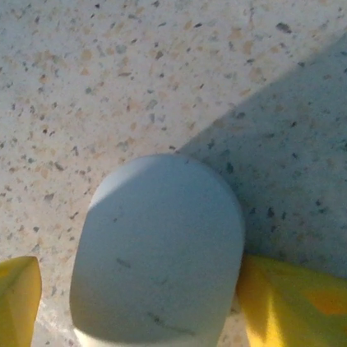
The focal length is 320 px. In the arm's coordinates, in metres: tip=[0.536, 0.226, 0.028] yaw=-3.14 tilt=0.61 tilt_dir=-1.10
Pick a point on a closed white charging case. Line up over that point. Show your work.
Closed white charging case: pixel (157, 256)
Spot straight below the gripper: (138, 272)
Error right in the picture ≈ 0.010 m
Error up in the picture ≈ 0.009 m
Picture right, in the arm's axes = (cos(yaw), sin(yaw)) = (cos(-3.14), sin(-3.14)) = (-1.000, -0.002)
Picture up, in the arm's axes = (-sin(yaw), cos(yaw)) = (0.002, -1.000)
Move = error right × picture right + error up × picture up = 0.010 × (-1.000, -0.002) + 0.009 × (0.002, -1.000) = (-0.010, -0.009) m
Target = tip + move = (0.536, 0.226) + (-0.010, -0.009) = (0.526, 0.217) m
Distance to move = √((-0.010)² + (-0.009)²) = 0.013 m
Already lined up (within 0.02 m)? 0.013 < 0.02, so yes
